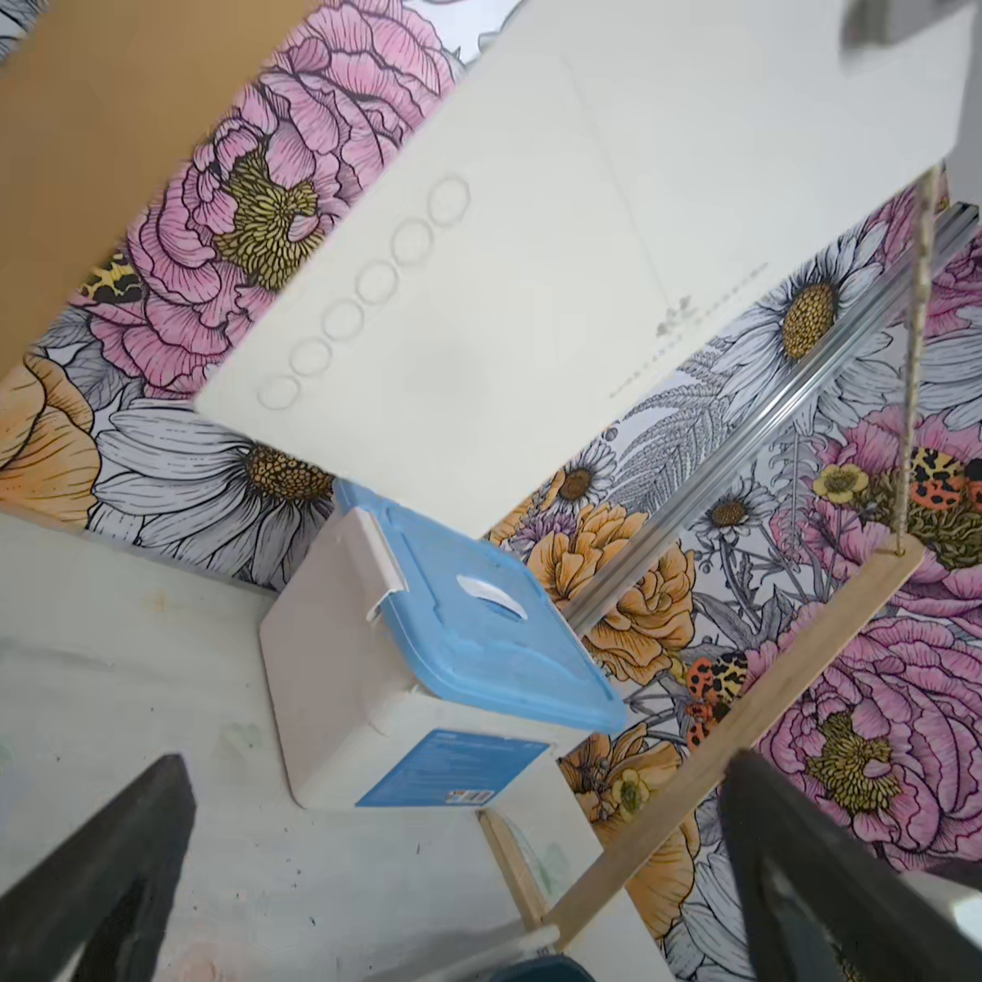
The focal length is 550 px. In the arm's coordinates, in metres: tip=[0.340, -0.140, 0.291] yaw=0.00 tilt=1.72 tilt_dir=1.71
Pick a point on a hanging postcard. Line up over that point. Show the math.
Hanging postcard: pixel (546, 298)
Going straight down, the gripper lands: below the picture
Offset right in the picture ~ -0.040 m
Offset up in the picture ~ 0.039 m
Picture right, in the arm's axes = (cos(yaw), sin(yaw)) = (cos(0.00), sin(0.00)) = (1.000, 0.000)
Picture up, in the arm's axes = (-sin(yaw), cos(yaw)) = (0.000, 1.000)
Move = offset right * picture right + offset up * picture up = -0.040 * (1.000, 0.000) + 0.039 * (0.000, 1.000) = (-0.040, 0.039) m
Target = tip + move = (0.340, -0.140) + (-0.040, 0.039) = (0.300, -0.101) m
Distance to move = sqrt((-0.040)**2 + 0.039**2) = 0.056 m
Already lined up (within 0.02 m)? 0.056 >= 0.02, so no
